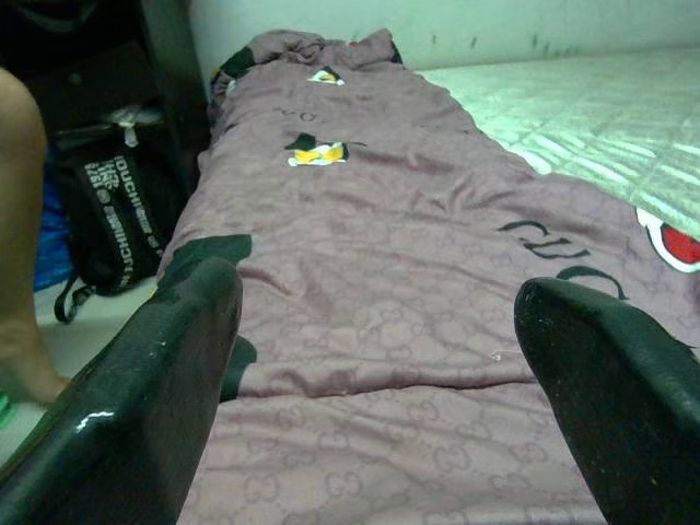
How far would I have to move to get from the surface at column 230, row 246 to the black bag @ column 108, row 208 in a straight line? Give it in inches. My estimate is 29.2 inches.
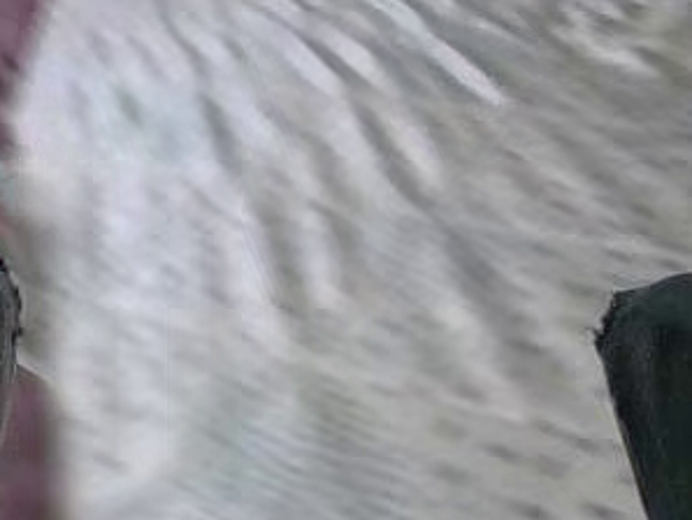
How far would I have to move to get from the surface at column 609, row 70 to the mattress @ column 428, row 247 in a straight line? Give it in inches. My estimate is 7.4 inches.
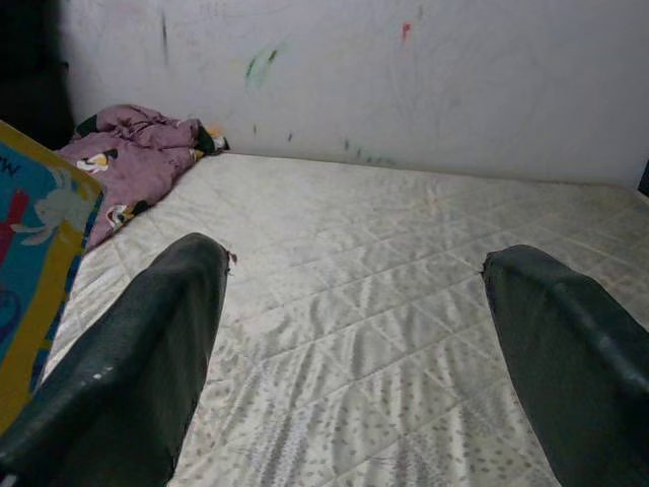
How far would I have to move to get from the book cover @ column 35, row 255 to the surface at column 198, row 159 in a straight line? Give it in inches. My estimate is 42.7 inches.
